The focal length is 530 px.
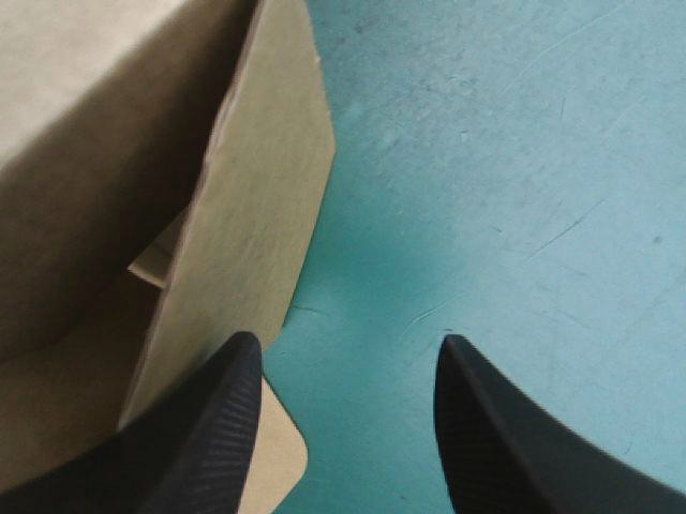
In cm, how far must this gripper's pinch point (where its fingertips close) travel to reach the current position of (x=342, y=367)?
15.1

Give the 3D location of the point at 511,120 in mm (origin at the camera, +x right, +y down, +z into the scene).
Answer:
(81, -53, 254)

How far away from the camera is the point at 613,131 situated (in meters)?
0.25

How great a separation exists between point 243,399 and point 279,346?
17.1cm

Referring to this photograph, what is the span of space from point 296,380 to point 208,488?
0.634 feet

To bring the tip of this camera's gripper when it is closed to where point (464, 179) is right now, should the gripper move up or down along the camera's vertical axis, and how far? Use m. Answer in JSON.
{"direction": "up", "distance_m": 0.058}

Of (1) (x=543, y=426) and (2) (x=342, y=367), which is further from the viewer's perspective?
(2) (x=342, y=367)

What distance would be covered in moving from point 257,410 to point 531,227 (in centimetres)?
18.2

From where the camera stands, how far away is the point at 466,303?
0.26 metres

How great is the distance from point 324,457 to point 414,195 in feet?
0.47

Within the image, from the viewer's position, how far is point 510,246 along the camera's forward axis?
25.8 centimetres

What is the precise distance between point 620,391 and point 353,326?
13.2 centimetres

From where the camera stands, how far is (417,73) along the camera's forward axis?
10.08 inches

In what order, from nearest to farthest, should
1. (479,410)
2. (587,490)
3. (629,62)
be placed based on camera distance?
(587,490)
(479,410)
(629,62)

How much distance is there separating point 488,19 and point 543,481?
23.1cm

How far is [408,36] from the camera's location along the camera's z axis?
0.837 ft

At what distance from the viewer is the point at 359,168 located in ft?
0.86

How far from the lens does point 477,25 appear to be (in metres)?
0.25

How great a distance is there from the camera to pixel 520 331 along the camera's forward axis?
0.26 meters

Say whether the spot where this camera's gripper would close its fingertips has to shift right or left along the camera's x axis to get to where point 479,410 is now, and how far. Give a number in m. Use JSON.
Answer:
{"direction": "right", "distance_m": 0.022}

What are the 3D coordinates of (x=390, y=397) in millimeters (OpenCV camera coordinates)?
(25, 84, 268)

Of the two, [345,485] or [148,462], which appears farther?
[345,485]

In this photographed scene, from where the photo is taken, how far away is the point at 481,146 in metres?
0.26

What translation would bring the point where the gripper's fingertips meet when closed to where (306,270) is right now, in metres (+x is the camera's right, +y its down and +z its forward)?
(-0.019, -0.013, 0.145)

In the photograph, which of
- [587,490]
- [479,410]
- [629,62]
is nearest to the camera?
[587,490]

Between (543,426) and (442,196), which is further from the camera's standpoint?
(442,196)

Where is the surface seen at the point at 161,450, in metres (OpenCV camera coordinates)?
(-0.025, 0.030, 0.073)
